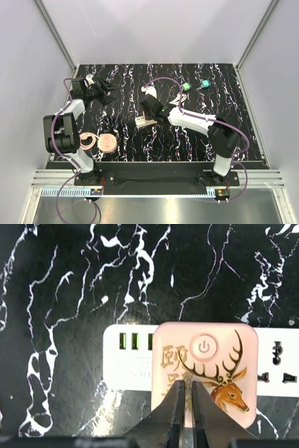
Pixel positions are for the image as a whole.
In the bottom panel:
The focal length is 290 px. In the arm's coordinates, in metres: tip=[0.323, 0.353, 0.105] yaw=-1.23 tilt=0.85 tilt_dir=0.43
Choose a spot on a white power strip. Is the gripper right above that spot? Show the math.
White power strip: at (288, 362)
Spot straight below the gripper: (187, 388)
Offset right in the image ≈ 0.064 m
Offset up in the image ≈ 0.009 m
Image right, in the arm's axes = (cos(yaw), sin(yaw)) = (cos(-1.23), sin(-1.23)) = (0.334, -0.942)
Image up, in the arm's axes = (-sin(yaw), cos(yaw)) = (0.942, 0.334)
Move = offset right × image right + offset up × image up = 0.064 × (0.334, -0.942) + 0.009 × (0.942, 0.334) = (0.030, -0.057) m
Goal = tip + move = (0.323, 0.353) + (0.030, -0.057) = (0.353, 0.296) m
Distance to move = √(0.030² + (-0.057)²) = 0.064 m
Lined up (within 0.02 m)? 0.064 ≥ 0.02, so no
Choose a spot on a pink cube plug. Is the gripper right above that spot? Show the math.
Pink cube plug: at (207, 355)
Spot straight below the gripper: (187, 388)
Offset right in the image ≈ 0.009 m
Offset up in the image ≈ 0.017 m
Image right, in the arm's axes = (cos(yaw), sin(yaw)) = (cos(-1.23), sin(-1.23)) = (0.334, -0.942)
Image up, in the arm's axes = (-sin(yaw), cos(yaw)) = (0.942, 0.334)
Move = offset right × image right + offset up × image up = 0.009 × (0.334, -0.942) + 0.017 × (0.942, 0.334) = (0.019, -0.003) m
Goal = tip + move = (0.323, 0.353) + (0.019, -0.003) = (0.342, 0.350) m
Distance to move = √(0.019² + (-0.003)²) = 0.019 m
Lined up (within 0.02 m)? 0.019 < 0.02, so yes
